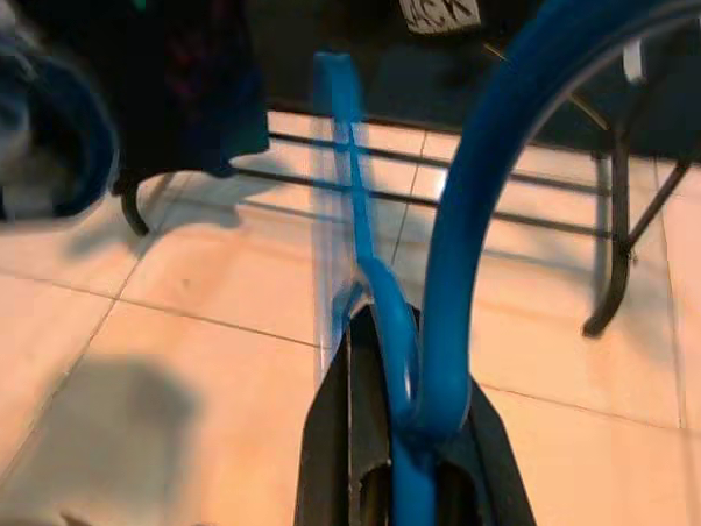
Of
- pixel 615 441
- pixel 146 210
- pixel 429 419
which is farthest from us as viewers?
pixel 146 210

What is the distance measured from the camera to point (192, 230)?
909mm

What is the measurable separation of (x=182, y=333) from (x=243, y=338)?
0.351 feet

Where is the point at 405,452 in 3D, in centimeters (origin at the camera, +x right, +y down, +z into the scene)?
(0.8, 2.6, 6.6)

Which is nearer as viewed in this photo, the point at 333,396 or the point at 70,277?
the point at 333,396

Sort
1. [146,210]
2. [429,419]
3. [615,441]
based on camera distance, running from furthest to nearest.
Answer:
[146,210]
[615,441]
[429,419]

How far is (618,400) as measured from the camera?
699 millimetres

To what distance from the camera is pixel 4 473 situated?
70.3 cm

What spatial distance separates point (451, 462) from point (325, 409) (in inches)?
0.81

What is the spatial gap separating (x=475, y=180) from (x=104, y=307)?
2.940ft

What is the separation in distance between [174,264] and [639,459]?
31.59 inches

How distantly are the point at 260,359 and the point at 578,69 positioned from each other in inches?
29.72

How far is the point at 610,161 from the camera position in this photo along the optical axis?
944 millimetres

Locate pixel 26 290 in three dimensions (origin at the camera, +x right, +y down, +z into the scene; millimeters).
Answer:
(-587, 49, 855)

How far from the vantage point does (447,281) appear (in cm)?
6.2

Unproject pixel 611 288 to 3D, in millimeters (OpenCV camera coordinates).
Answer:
(426, 40, 769)

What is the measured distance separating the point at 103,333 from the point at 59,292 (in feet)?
0.43

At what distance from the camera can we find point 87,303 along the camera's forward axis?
0.84 meters

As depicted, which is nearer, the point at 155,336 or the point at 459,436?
the point at 459,436

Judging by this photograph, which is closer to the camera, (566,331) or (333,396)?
(333,396)

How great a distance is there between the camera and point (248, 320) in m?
0.81

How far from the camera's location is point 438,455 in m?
0.07

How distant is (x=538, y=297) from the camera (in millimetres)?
788
